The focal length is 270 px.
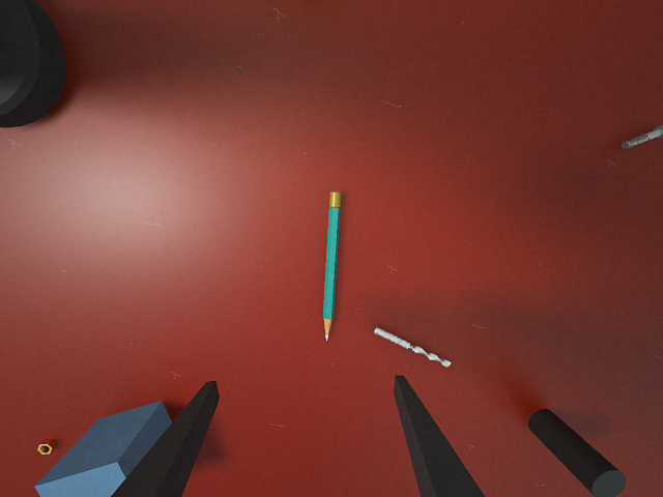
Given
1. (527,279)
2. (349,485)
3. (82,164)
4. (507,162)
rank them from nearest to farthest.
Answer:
(82,164)
(507,162)
(527,279)
(349,485)

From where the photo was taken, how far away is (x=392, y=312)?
224mm

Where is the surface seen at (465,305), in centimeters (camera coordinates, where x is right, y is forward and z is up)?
(11.6, 22.9, -5.0)

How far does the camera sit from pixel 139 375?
215mm

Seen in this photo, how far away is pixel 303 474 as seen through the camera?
0.25 meters

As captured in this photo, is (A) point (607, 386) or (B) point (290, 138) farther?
(A) point (607, 386)

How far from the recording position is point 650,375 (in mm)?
260

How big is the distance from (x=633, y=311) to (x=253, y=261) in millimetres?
345

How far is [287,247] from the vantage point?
0.678 ft

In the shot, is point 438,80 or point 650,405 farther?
point 650,405

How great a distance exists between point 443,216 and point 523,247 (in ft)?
0.25

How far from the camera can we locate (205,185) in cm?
19.3

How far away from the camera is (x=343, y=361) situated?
22.9cm

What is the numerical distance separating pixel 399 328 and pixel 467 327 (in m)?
0.06

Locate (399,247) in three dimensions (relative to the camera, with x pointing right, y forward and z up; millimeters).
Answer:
(55, 214, 0)

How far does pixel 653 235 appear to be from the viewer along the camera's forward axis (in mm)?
232

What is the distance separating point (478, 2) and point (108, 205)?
0.30 metres
